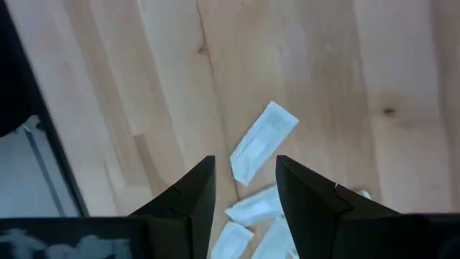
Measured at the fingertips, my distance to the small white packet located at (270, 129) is 5.2 cm.
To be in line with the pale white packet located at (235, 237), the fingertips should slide 0.6 cm left.
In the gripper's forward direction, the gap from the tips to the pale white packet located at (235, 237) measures 4.9 cm.
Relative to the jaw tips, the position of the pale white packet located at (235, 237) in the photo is lower.
